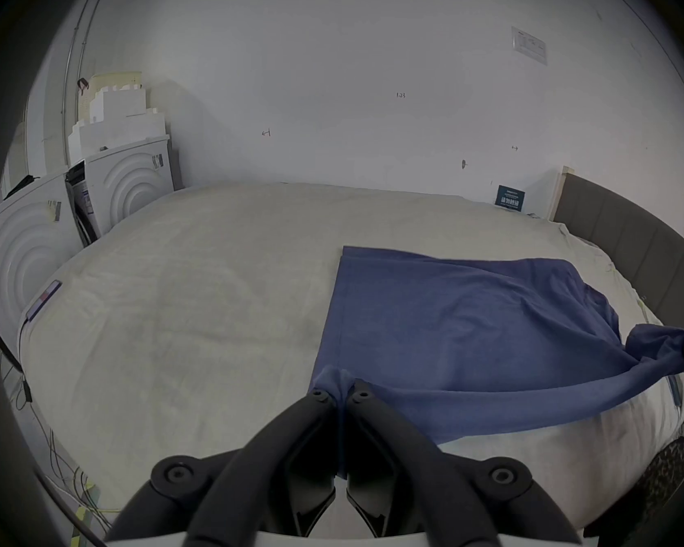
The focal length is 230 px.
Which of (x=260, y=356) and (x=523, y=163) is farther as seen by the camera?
(x=523, y=163)

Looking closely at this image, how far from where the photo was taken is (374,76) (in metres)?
0.792

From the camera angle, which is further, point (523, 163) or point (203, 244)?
point (523, 163)

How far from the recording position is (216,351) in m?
0.251

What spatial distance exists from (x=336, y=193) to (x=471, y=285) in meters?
0.662

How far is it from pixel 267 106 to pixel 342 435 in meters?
1.281

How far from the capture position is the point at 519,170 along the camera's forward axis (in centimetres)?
89.2

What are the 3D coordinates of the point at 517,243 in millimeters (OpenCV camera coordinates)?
(533, -94, 570)

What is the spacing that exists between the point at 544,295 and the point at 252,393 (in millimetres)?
514

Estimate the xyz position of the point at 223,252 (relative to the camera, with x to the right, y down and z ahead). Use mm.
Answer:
(-250, -45, 447)

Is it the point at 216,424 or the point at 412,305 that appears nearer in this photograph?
the point at 216,424

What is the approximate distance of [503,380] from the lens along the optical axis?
0.670 feet

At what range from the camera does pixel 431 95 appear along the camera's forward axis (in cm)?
79.9

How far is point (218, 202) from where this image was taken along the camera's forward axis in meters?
0.750

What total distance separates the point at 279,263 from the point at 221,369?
8.98 inches

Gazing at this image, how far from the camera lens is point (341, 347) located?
27.1cm

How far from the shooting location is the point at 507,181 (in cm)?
93.9

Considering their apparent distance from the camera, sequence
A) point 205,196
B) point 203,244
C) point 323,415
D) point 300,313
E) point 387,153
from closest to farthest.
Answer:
point 323,415 < point 300,313 < point 203,244 < point 205,196 < point 387,153

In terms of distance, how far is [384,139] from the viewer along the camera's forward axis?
3.128 ft

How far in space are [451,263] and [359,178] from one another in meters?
0.786

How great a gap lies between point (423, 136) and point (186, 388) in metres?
1.188

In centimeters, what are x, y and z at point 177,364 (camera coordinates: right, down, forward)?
(-20.5, 11.2, 22.6)

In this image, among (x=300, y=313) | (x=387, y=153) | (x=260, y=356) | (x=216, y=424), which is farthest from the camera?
(x=387, y=153)
